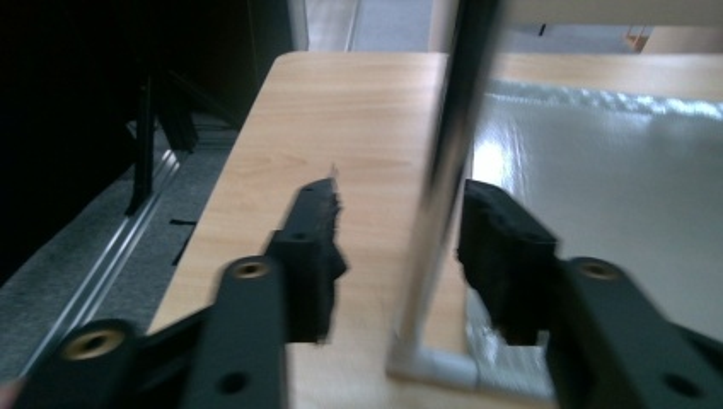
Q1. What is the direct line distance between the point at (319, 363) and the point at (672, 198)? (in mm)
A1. 234

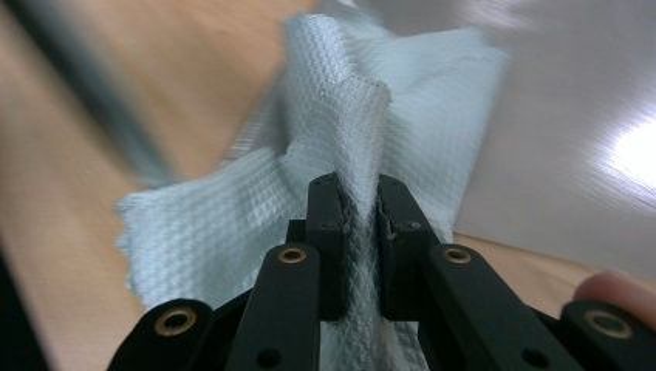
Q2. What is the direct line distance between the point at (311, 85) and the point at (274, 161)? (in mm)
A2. 31

